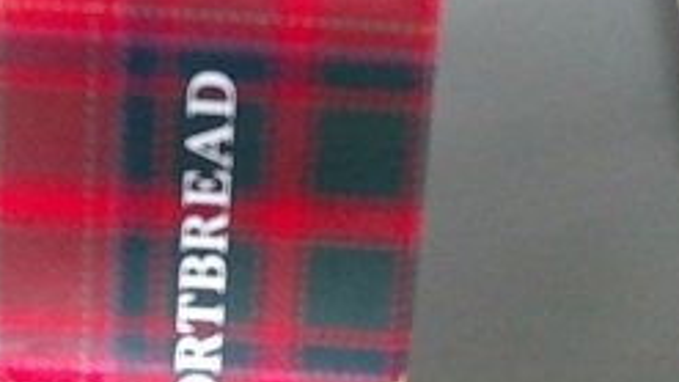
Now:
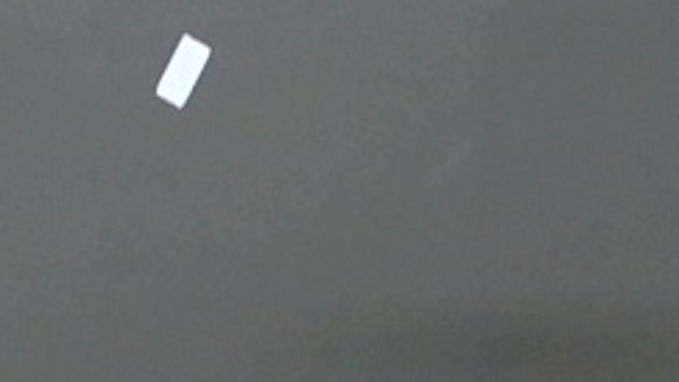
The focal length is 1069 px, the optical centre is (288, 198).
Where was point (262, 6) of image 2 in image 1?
hidden
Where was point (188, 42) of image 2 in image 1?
out of view
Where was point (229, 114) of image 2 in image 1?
out of view
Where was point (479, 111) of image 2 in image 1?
hidden
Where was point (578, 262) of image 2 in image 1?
out of view
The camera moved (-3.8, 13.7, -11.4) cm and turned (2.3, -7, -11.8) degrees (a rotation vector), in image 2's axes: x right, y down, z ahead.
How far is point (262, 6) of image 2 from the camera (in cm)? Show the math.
Same point in image 1: hidden, so can't triangulate
Depth by eye: about 58.6 cm
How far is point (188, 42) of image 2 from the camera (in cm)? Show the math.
Same point in image 1: out of view, so can't triangulate
Depth by eye: about 59.1 cm
